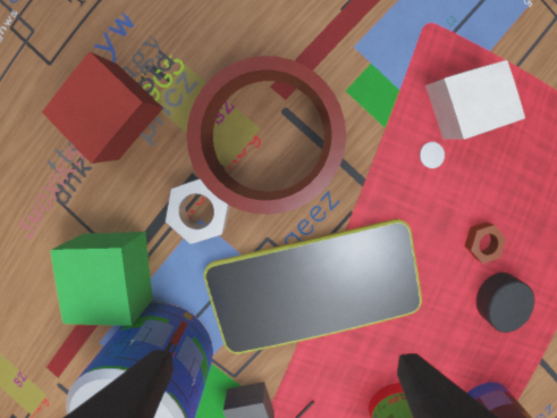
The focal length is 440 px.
please estimate depth for point (315, 218)
Roughly is fine. Reply in plain English. Answer: Point (315, 218) appears at a camera distance of 31cm.
What distance is the phone at (314, 286) from the camera at? Roughly is fine. Reply in plain English. Answer: The distance from the camera to the phone at (314, 286) is 30cm.
distance point (403, 406) and the nut at (188, 225)
Roughly is fine. Reply in plain English. Answer: In the real scene, point (403, 406) and the nut at (188, 225) are separated by 20cm, point to point.
Which lies at a shorter distance from the camera: point (403, 406) or the can at (182, 389)? Reply in plain English. Answer: In the comparison between point (403, 406) and the can at (182, 389), the closer to the camera is the can at (182, 389).
